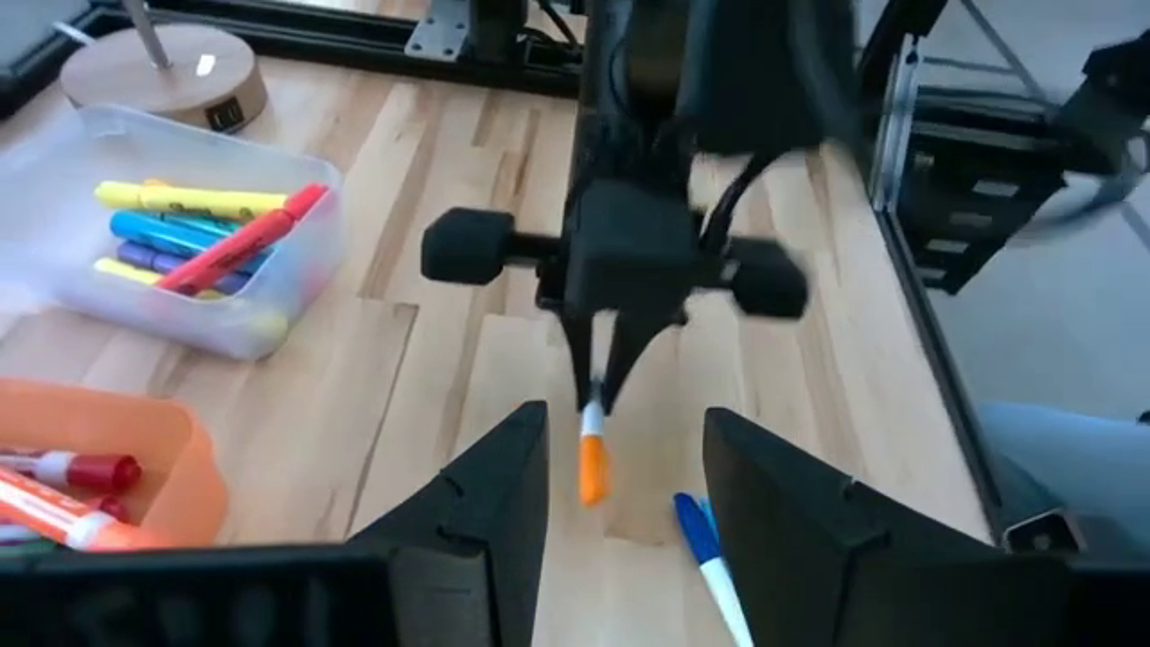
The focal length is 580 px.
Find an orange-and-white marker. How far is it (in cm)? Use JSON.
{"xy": [593, 446], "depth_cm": 30.5}
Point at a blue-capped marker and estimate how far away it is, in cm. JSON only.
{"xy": [701, 538], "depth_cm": 30.9}
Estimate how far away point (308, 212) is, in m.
0.35
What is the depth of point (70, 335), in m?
0.35
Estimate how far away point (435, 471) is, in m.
0.33
